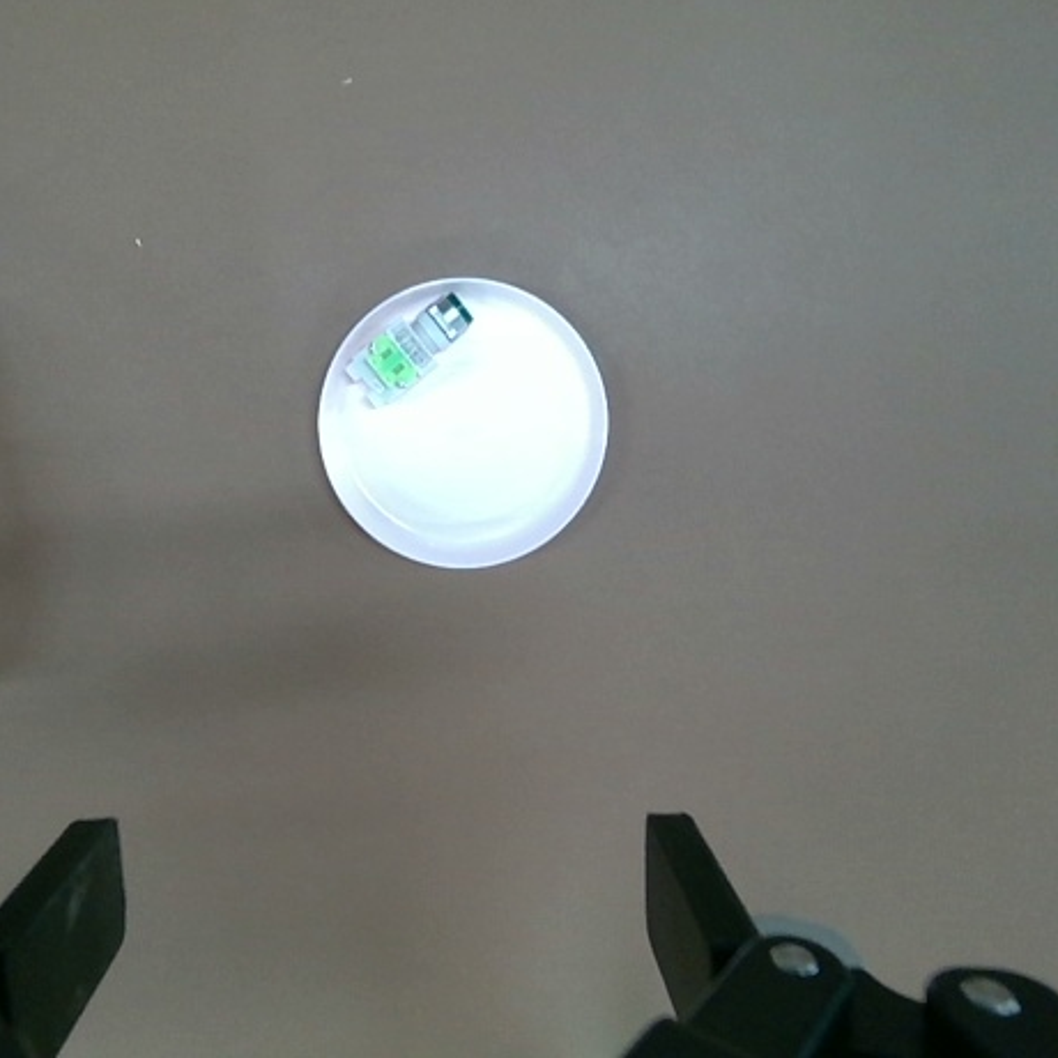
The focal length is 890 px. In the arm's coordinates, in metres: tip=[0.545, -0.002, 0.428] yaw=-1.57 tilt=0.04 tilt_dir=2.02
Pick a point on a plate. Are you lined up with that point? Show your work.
Plate: at (465, 472)
Spot straight below the gripper: (442, 513)
Gap right in the image ≈ 0.015 m
Gap up in the image ≈ 0.026 m
Image right, in the arm's axes = (cos(yaw), sin(yaw)) = (cos(-1.57), sin(-1.57)) = (0.001, -1.000)
Image up, in the arm's axes = (-sin(yaw), cos(yaw)) = (1.000, 0.001)
Move = gap right * image right + gap up * image up = 0.015 * (0.001, -1.000) + 0.026 * (1.000, 0.001) = (0.026, -0.015) m
Target = tip + move = (0.545, -0.002) + (0.026, -0.015) = (0.571, -0.017) m
Length of the move = sqrt(0.026^2 + (-0.015)^2) = 0.030 m
Lined up (within 0.02 m)? 0.030 >= 0.02, so no
